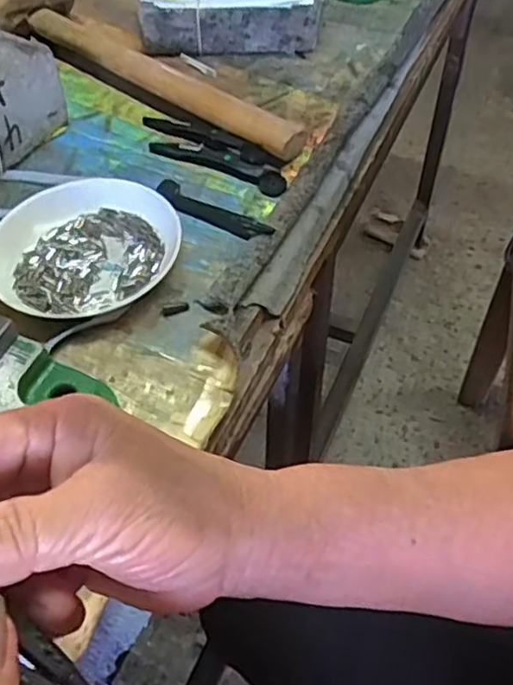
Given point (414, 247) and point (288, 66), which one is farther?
point (414, 247)

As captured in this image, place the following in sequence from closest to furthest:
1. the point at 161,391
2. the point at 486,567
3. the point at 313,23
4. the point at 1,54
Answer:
the point at 486,567
the point at 161,391
the point at 1,54
the point at 313,23

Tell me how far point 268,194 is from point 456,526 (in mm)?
275

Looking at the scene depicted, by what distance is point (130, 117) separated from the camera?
0.525m

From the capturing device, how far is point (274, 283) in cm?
42.5

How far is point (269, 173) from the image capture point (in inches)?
18.73

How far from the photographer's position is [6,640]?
0.192m

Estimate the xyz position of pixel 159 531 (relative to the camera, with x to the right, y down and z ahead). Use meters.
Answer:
(-0.029, 0.056, 0.202)

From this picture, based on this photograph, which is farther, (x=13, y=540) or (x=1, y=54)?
(x=1, y=54)

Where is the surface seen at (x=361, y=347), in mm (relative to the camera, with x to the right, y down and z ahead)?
(150, 7, 978)

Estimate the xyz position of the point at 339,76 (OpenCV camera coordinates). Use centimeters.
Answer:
(6.8, -21.7, 55.9)

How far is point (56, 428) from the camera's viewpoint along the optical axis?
0.215m

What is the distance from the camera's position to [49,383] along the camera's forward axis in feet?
1.131

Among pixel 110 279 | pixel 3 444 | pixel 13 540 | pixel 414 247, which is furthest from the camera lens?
pixel 414 247

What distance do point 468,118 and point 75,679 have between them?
1419 millimetres

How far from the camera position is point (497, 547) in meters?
0.269

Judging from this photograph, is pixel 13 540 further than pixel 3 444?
No

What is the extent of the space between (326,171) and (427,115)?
892mm

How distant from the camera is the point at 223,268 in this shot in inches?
16.77

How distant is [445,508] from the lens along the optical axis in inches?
10.38

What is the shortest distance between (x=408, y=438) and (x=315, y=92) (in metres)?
0.568

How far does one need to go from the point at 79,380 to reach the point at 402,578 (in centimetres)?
18.6

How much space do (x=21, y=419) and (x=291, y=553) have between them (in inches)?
3.93
